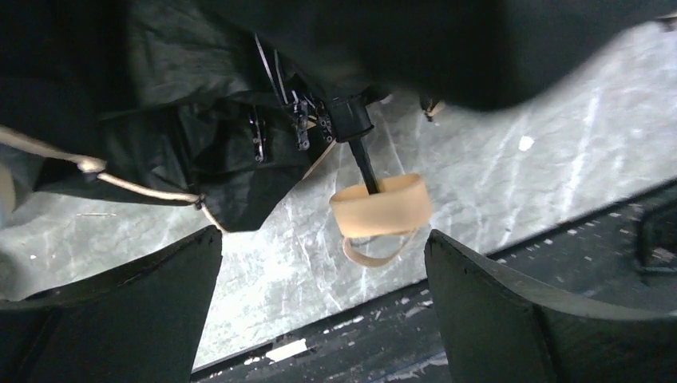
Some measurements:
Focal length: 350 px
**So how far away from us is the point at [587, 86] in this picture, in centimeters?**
23.4 cm.

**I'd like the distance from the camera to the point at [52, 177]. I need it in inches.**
5.8 in.

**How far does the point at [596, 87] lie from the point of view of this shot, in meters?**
0.236 m.

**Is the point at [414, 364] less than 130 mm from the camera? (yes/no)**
No.

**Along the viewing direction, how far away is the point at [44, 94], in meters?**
0.089 m.

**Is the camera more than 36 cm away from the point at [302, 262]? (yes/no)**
No.

